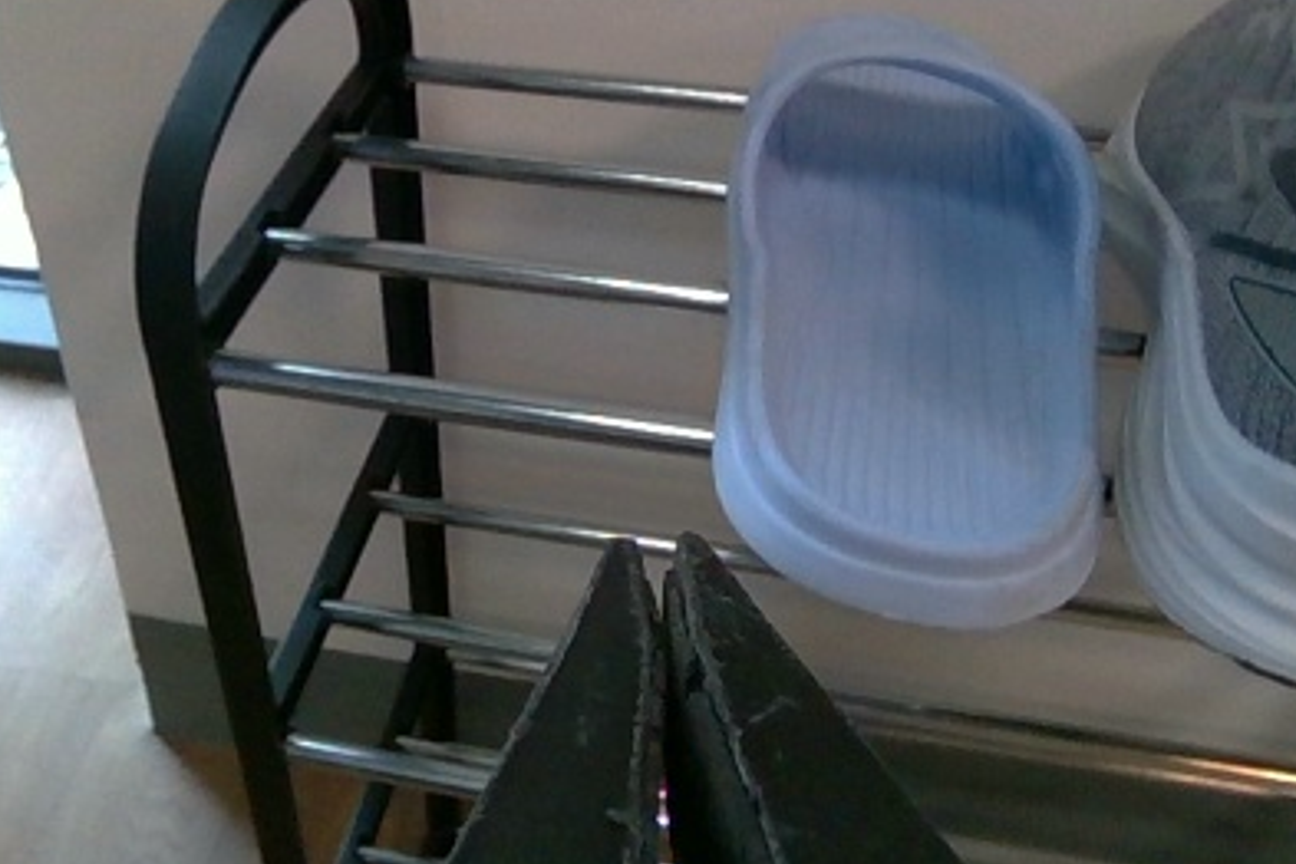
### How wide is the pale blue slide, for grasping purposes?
approx. 87 millimetres

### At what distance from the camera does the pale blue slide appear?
approx. 278 millimetres

